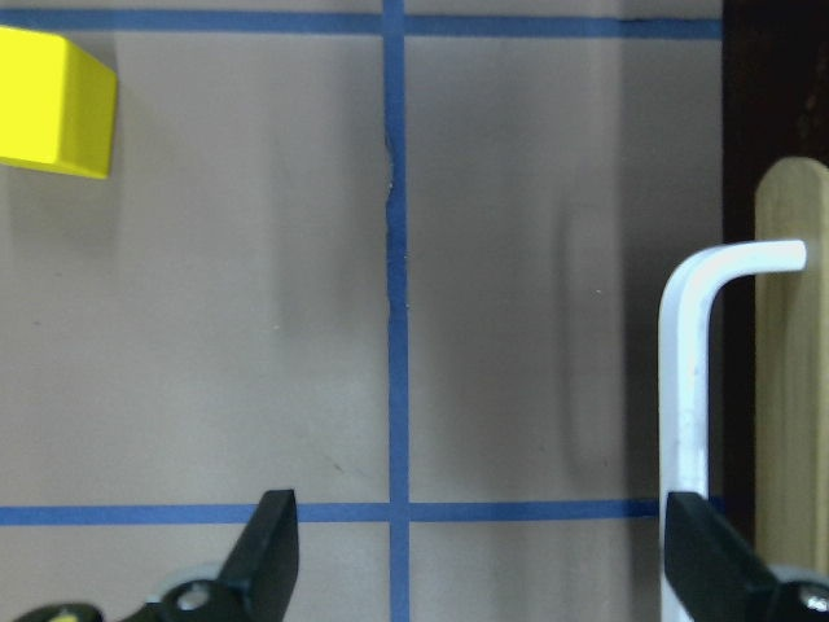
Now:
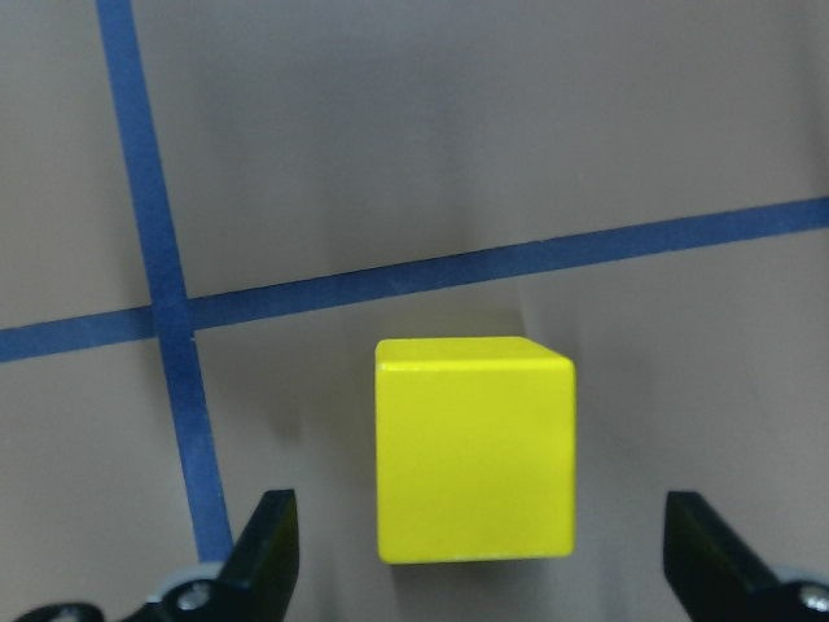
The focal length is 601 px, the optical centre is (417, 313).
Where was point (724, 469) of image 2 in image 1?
[253, 196]
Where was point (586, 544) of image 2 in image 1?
[148, 230]
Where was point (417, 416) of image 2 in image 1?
out of view
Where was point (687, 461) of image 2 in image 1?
[226, 185]
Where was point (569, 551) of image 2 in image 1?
[53, 161]
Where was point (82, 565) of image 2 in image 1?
out of view
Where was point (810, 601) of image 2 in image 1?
on the gripper
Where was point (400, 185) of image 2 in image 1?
out of view
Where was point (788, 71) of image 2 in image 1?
out of view
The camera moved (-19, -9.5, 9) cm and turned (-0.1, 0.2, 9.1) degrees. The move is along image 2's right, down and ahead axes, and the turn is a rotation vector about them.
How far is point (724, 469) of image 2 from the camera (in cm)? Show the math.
In image 1: (253, 196)
Lens distortion: small
With the camera's turn undone = (253, 196) rotated by (0.1, -0.2, -9.1) degrees = (234, 222)
Shift in x = 234 − 724 = -490 px
Pixels from centre = 234 − 417 = -183 px
Depth = (focal length × move right − pixels from centre × move ahead) / shift = (601 × (-19) − (-183) × 9) / (-490) = (-11419 − (-1647)) / (-490) = -9772 / (-490) = 19.9 cm
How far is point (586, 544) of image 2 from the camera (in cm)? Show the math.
In image 1: (148, 230)
Lens distortion: small
With the camera's turn undone = (148, 230) rotated by (0.1, -0.2, -9.1) degrees = (136, 273)
Shift in x = 136 − 586 = -450 px
Pixels from centre = 136 − 417 = -281 px
Depth = (focal length × move right − pixels from centre × move ahead) / shift = (601 × (-19) − (-281) × 9) / (-450) = (-11419 − (-2529)) / (-450) = -8890 / (-450) = 19.8 cm
